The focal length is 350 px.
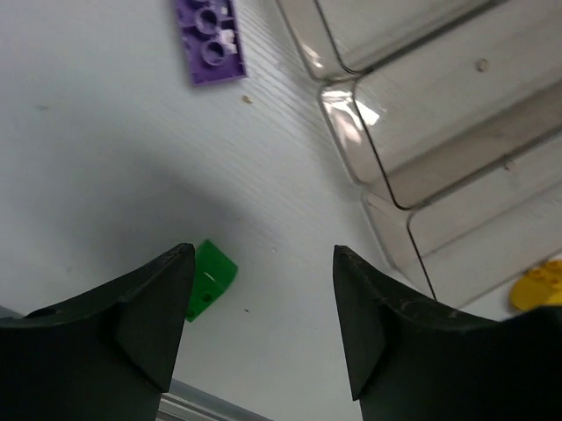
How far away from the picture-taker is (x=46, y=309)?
78mm

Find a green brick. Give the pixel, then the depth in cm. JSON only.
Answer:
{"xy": [211, 279], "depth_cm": 22.9}

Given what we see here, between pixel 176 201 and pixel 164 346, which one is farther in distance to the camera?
pixel 176 201

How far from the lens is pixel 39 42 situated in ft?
0.634

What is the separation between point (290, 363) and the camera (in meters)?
0.284

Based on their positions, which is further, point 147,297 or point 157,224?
point 157,224

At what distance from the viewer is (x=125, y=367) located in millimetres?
83

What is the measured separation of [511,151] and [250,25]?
21.2 centimetres

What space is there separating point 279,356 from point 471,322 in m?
0.235

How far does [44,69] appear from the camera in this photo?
197 millimetres

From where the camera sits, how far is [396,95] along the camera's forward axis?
0.233 metres

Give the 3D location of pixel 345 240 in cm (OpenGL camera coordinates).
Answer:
(5.3, -2.0, -25.9)

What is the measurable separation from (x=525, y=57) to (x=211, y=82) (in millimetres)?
219

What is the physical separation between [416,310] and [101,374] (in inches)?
2.76

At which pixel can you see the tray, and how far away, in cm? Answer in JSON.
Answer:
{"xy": [439, 132], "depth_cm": 24.5}

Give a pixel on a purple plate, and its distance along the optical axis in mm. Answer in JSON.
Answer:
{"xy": [209, 39], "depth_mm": 190}

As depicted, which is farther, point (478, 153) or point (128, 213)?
point (478, 153)

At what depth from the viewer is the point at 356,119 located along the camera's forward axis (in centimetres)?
23.3

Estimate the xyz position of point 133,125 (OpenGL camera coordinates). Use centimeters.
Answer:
(-8.8, 5.5, -21.3)

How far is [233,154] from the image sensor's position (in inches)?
8.98
